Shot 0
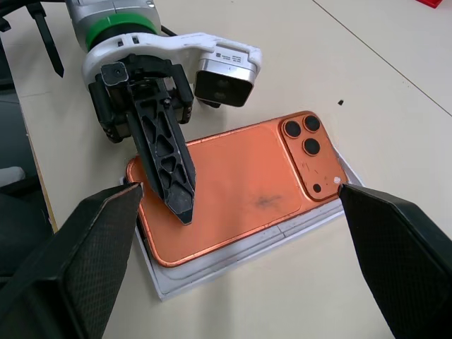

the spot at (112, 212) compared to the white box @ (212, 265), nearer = The spot at (112, 212)
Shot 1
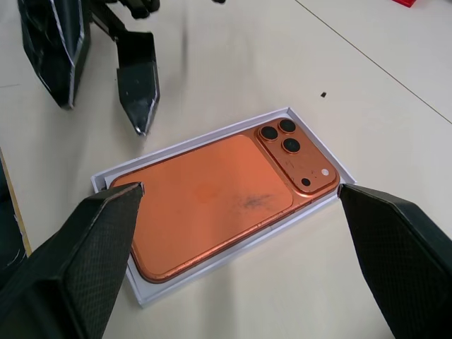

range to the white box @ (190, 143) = 22.8 centimeters
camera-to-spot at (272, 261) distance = 18.9 centimeters
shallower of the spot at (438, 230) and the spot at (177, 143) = The spot at (438, 230)
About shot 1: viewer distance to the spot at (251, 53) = 32.4 centimeters
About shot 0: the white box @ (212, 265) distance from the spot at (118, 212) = 12.2 centimeters
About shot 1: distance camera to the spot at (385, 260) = 7.2 centimeters
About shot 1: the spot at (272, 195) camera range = 20.3 centimeters
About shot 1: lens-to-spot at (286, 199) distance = 20.3 centimeters
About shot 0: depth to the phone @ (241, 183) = 19.3 centimeters
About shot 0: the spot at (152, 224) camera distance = 16.9 centimeters
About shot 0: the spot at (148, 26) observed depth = 18.2 centimeters
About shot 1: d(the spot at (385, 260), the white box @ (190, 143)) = 17.6 centimeters
